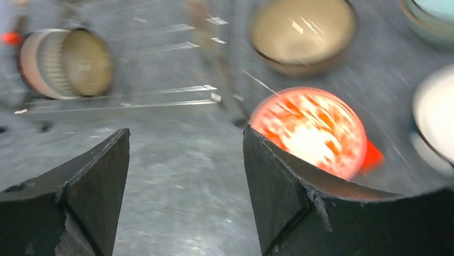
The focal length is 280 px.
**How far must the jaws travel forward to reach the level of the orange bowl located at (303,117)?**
Roughly 11.7 cm

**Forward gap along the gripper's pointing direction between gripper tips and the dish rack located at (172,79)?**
Roughly 25.5 cm

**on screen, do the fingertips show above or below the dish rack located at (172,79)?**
Below

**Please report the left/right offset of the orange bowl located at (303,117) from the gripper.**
Right by 13.8 cm

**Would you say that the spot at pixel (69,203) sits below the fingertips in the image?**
Yes

